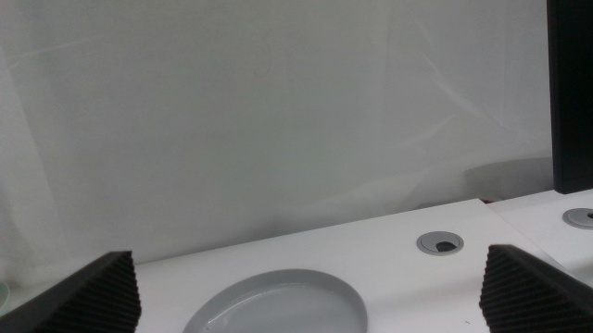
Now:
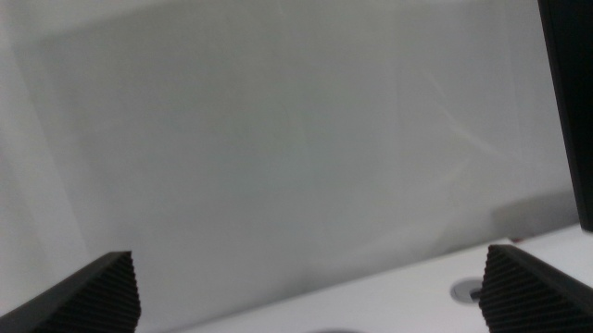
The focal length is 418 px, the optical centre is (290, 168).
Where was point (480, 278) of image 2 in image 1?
[448, 233]
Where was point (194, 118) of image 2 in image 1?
[168, 43]
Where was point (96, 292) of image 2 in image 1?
on the gripper
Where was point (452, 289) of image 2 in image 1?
[419, 240]
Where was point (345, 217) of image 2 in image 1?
[320, 164]
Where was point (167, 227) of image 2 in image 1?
[133, 158]
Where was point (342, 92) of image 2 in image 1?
[330, 31]
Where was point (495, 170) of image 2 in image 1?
[475, 130]
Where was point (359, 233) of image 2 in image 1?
[333, 182]
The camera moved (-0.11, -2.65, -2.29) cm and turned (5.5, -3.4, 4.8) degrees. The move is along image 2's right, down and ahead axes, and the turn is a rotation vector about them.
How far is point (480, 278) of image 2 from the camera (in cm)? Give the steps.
In image 1: (448, 233)
Lens distortion: small
Corrected for the turn = (448, 233) rotated by (-5.5, 3.4, -4.8) degrees = (487, 262)
Disparity in y = 262 - 278 = -16 px
Pixels from centre = 262 - 168 = 94 px
Depth = (focal length × move down - pixels from centre × move ahead) / disparity = (418 × (-2.65) - 94 × (-2.29)) / (-16) = (-1107.7 - (-215.26)) / (-16) = -892.44 / (-16) = 55.8 cm
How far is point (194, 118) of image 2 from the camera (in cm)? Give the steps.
In image 1: (168, 43)
Lens distortion: small
Corrected for the turn = (168, 43) rotated by (-5.5, 3.4, -4.8) degrees = (189, 96)
Disparity in y = 96 - 118 = -22 px
Pixels from centre = 96 - 168 = -72 px
Depth = (focal length × move down - pixels from centre × move ahead) / disparity = (418 × (-2.65) - (-72) × (-2.29)) / (-22) = (-1107.7 - 164.88) / (-22) = -1272.58 / (-22) = 57.8 cm
